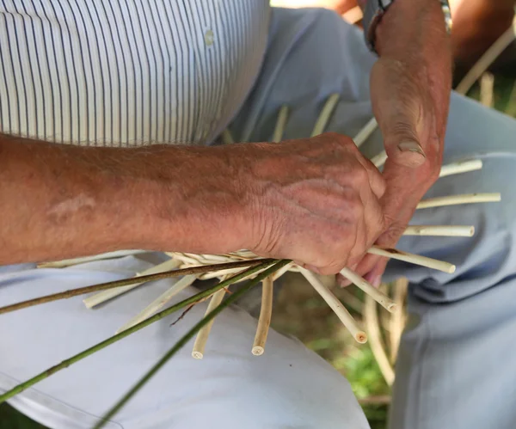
Prompt: Q: distance between the pale straw stick seen at <89, 259> and the bundle of wicker rod seen at <310, 276>? (Unit: inches) Digits only.
Response: 6.0

Prompt: Give an estimate of the overall length of the bundle of wicker rod seen at <310, 276>. (Unit: inches) Digits only.
Response: 10.8

Prompt: depth of the pale straw stick seen at <89, 259>
(Unit: inches) Digits only.
Response: 21.9

